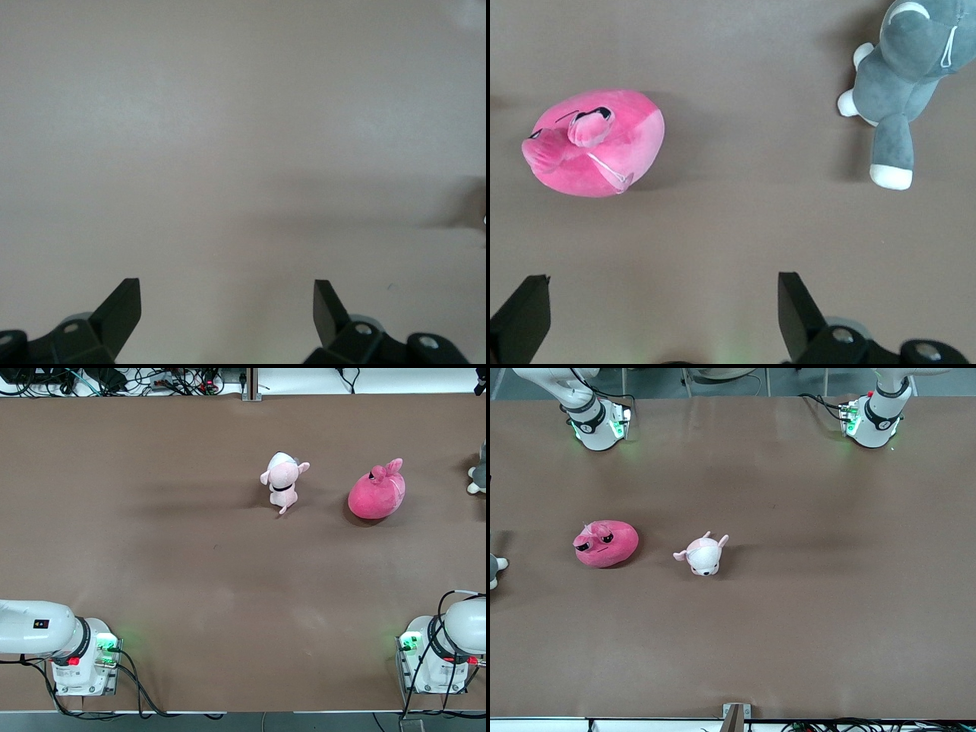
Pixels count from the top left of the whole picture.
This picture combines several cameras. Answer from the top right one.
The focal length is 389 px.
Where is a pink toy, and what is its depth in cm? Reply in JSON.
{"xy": [595, 143], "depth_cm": 44.1}
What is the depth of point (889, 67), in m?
0.502
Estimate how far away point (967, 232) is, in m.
0.638
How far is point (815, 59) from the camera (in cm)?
59.1
